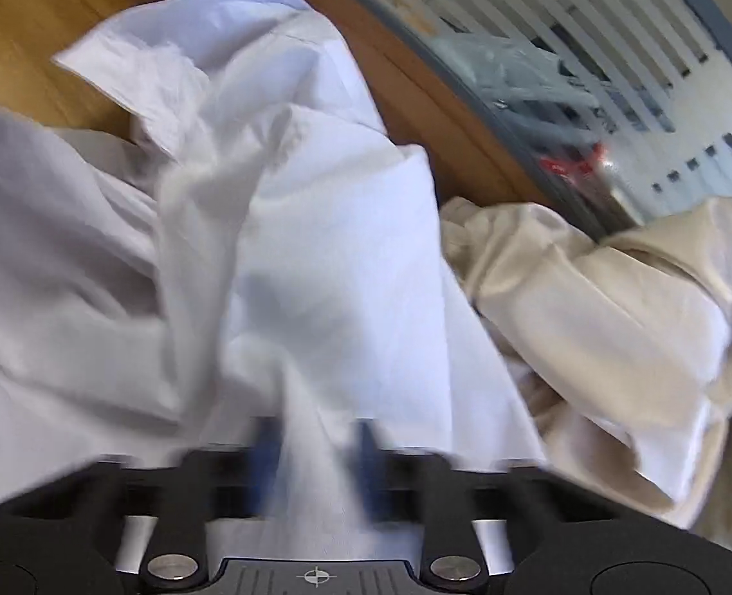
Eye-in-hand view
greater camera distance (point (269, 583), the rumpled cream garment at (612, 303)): The rumpled cream garment at (612, 303)
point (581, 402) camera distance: 26.7 centimetres
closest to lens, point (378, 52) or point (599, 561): Point (599, 561)
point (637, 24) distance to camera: 146.8 centimetres
